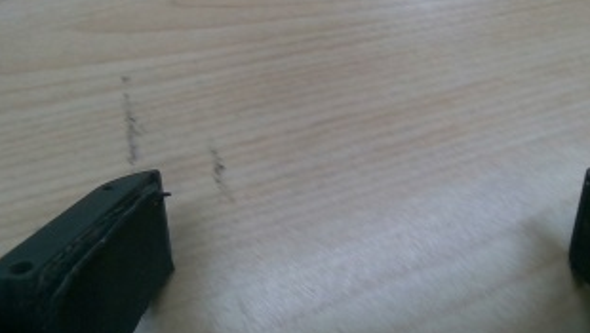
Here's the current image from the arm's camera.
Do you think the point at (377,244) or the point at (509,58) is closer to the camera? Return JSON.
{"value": "point at (377,244)"}
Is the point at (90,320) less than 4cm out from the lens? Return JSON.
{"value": false}
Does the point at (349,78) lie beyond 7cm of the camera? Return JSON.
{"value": true}
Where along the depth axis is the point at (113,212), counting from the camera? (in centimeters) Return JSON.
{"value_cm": 7.1}
